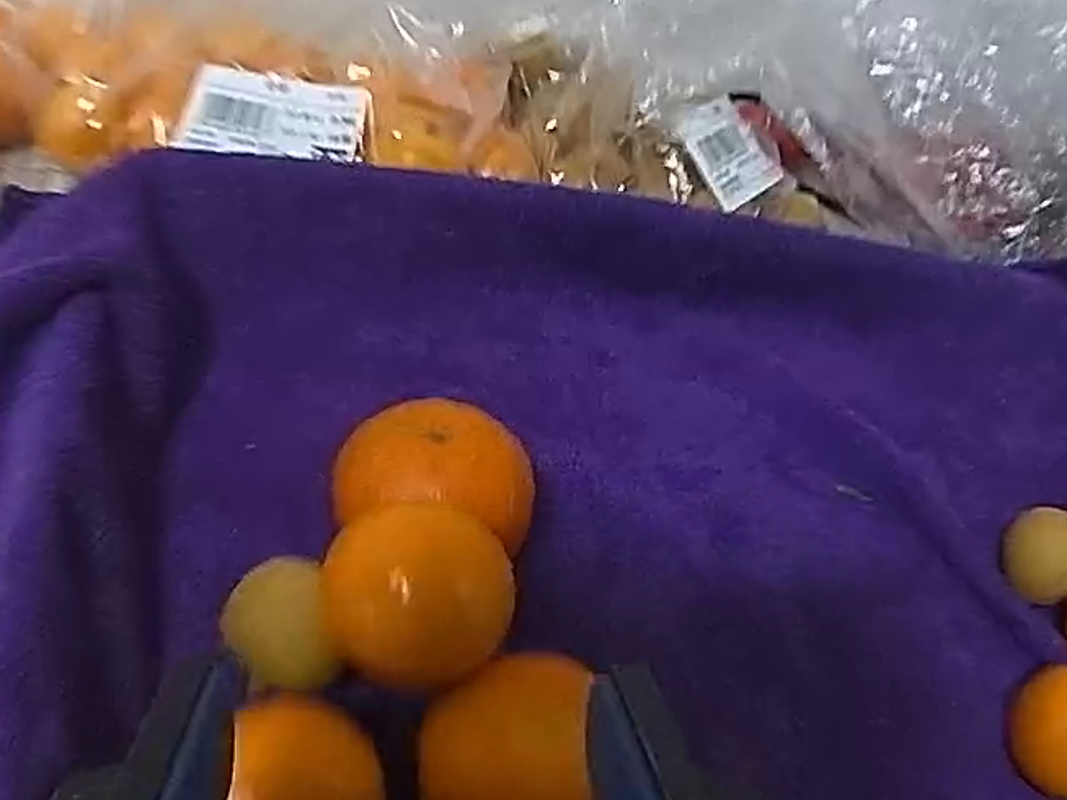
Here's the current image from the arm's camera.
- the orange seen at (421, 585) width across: 3.3 cm.
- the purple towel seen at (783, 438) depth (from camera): 27.0 cm.
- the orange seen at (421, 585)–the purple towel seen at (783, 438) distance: 14.7 cm.
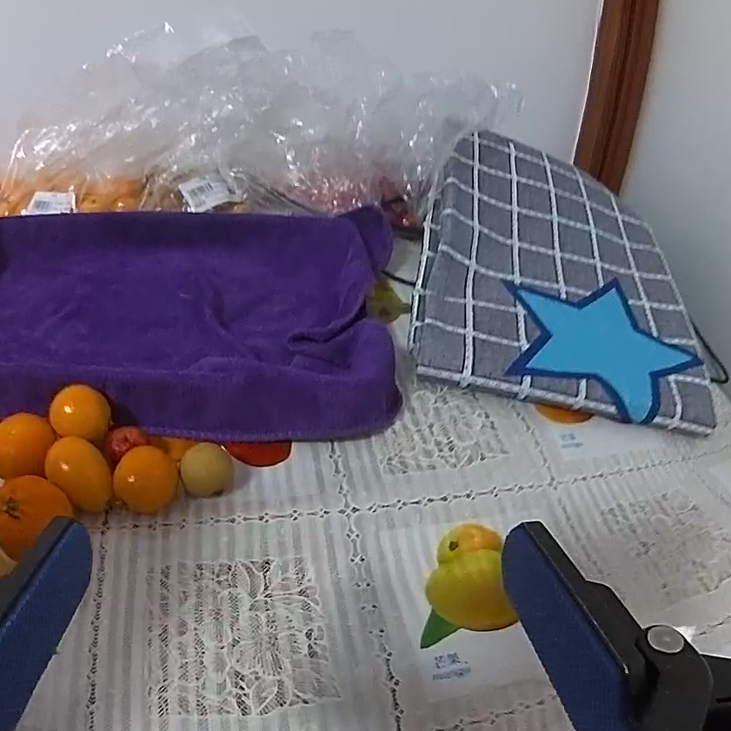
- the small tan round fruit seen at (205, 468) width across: 2.7 cm.
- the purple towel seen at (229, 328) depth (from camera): 36.5 cm.
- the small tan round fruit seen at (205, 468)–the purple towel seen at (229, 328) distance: 13.3 cm.
